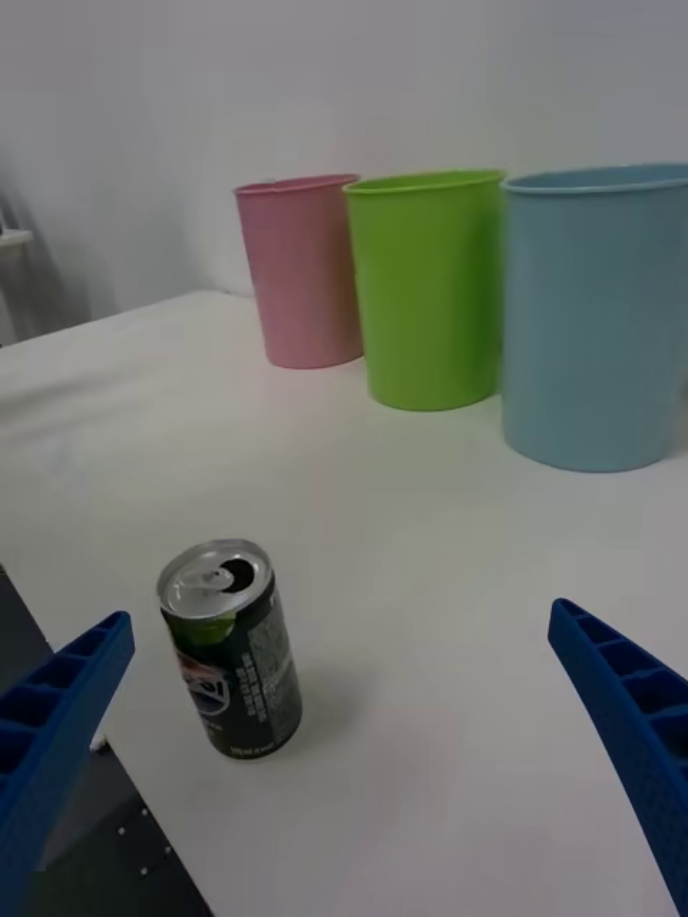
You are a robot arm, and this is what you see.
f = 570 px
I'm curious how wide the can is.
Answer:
The can: about 52 millimeters.
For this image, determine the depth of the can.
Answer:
About 241 millimeters from the camera.
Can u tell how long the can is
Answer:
My estimate is 112 millimeters.
